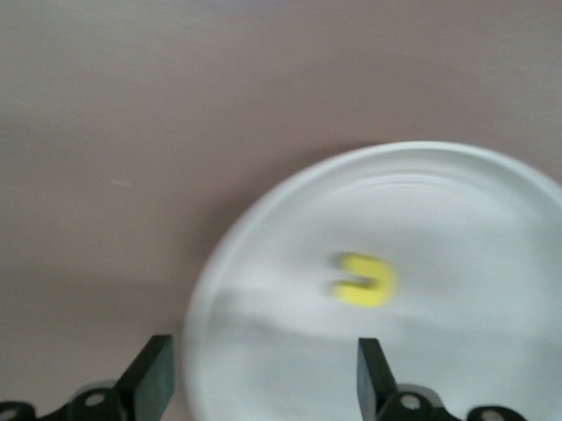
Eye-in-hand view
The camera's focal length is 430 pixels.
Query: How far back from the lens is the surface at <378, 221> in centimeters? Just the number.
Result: 20.1
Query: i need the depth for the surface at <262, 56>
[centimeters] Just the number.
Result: 19.0
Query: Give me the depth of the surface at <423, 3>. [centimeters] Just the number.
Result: 18.6
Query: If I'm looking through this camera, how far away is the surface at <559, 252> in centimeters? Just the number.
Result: 19.6
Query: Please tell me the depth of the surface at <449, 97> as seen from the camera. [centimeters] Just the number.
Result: 19.5
